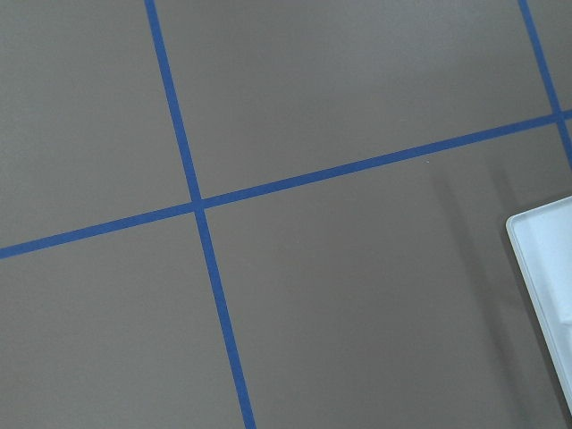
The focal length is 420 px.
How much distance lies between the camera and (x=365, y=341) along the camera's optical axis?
419 mm

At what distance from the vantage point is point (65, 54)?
428 mm

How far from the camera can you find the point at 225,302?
1.359 ft

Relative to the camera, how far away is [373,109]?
0.442 meters

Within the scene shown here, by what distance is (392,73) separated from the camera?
447 millimetres

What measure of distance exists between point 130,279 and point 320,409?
0.745 ft

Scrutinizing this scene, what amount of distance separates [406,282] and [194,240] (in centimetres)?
22.0

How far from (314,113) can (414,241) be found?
170 millimetres

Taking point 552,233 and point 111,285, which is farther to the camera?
point 552,233

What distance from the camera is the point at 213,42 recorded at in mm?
438

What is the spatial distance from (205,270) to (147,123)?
161 mm

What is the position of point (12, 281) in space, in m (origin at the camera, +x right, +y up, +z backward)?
(-0.267, -0.063, -0.404)

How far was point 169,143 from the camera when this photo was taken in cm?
42.6

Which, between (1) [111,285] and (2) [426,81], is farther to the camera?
(2) [426,81]

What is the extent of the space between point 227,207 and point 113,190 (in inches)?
4.55

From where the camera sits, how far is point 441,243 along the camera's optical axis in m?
0.433

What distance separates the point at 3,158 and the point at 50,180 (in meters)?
0.053

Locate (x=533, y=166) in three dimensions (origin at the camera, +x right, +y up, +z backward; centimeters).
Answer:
(26.6, 5.4, -44.7)

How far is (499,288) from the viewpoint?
432 mm

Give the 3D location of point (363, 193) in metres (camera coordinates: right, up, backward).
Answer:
(0.080, 0.024, -0.433)

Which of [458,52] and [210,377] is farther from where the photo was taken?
[458,52]
